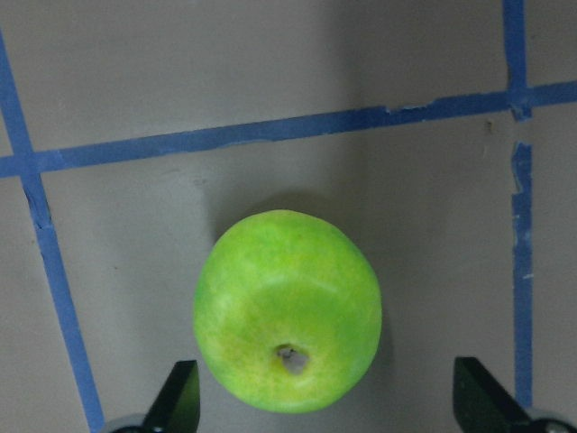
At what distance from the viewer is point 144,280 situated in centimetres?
21.8

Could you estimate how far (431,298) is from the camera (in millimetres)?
222

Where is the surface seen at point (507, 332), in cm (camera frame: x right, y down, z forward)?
(11.8, 6.2, 22.7)

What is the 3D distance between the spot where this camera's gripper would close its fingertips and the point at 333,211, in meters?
0.079

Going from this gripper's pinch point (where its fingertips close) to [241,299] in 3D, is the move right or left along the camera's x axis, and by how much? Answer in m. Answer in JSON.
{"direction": "left", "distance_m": 0.031}

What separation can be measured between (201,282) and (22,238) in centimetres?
10.8

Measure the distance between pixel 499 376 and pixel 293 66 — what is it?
201 millimetres

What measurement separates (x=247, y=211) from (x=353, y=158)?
2.31 inches

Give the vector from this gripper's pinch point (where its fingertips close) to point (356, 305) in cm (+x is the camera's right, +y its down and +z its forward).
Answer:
(1.3, -2.4, 0.0)

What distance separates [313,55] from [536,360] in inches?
7.99

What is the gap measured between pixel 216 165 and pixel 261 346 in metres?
0.092

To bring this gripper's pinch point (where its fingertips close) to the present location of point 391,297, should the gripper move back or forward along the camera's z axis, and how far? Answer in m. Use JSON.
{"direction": "forward", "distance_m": 0.061}

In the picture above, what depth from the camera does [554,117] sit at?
201mm

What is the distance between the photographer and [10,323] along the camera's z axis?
0.730 ft

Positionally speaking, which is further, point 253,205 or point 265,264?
point 253,205

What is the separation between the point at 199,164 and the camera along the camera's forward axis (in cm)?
20.4

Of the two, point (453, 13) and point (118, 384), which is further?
point (118, 384)

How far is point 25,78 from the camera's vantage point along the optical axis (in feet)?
0.635

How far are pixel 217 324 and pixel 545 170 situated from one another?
174 mm

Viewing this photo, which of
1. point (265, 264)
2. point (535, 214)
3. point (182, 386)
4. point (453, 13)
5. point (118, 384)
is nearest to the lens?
point (182, 386)

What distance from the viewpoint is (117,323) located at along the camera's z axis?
0.733 feet

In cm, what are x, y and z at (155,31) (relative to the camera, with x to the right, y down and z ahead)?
(-6.1, -8.5, 19.0)

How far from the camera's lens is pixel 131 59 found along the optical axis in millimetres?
192

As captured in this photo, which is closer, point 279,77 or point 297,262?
point 297,262

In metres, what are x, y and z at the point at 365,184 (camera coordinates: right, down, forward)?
(0.037, -0.017, 0.207)

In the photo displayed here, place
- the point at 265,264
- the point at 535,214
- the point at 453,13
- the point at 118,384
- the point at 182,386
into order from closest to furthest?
1. the point at 182,386
2. the point at 265,264
3. the point at 453,13
4. the point at 535,214
5. the point at 118,384

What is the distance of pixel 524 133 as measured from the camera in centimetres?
20.2
